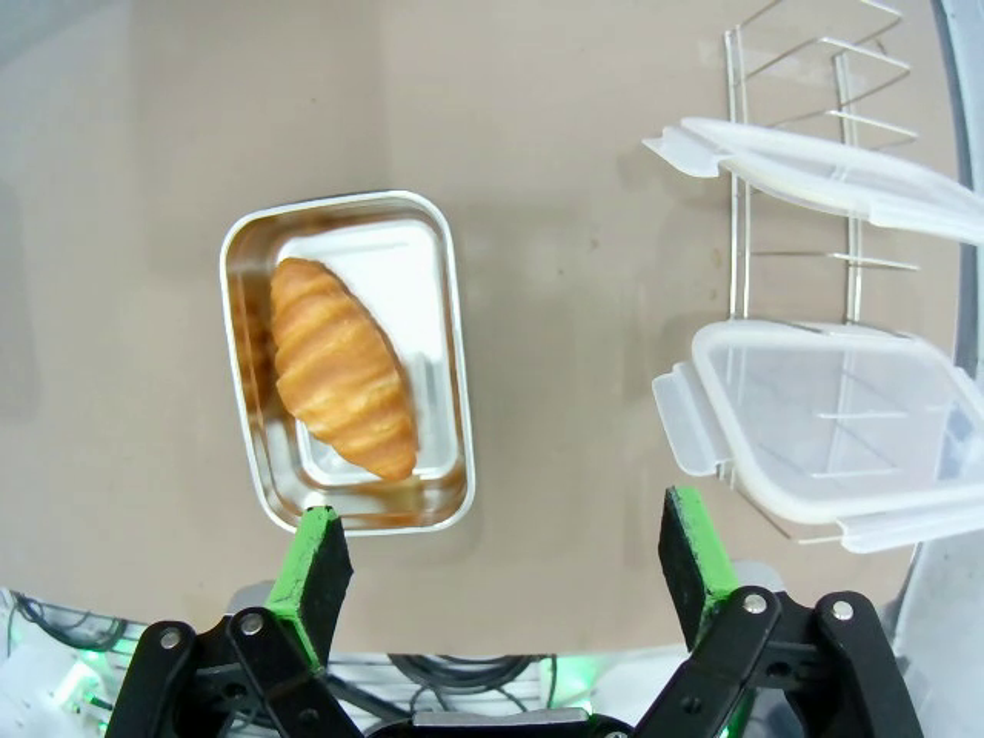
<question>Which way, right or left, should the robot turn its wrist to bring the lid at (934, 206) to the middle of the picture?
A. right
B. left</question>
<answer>A</answer>
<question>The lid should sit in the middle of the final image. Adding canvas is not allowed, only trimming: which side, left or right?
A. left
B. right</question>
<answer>A</answer>
